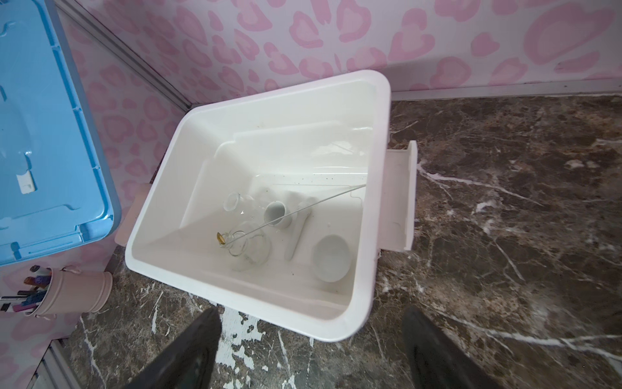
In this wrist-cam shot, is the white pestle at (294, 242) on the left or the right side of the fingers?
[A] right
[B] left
[B] left

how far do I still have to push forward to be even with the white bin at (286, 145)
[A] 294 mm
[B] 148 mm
[A] 294 mm

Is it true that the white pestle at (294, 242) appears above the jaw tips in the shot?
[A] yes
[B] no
[A] yes

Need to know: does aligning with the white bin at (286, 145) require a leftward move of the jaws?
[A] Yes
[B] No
[A] Yes

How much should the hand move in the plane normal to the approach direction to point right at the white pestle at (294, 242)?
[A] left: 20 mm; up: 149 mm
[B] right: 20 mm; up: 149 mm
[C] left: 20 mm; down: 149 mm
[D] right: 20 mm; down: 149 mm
[C] left: 20 mm; down: 149 mm

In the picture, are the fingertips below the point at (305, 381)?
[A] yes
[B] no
[B] no

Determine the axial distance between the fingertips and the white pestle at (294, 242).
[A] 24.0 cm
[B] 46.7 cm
[A] 24.0 cm

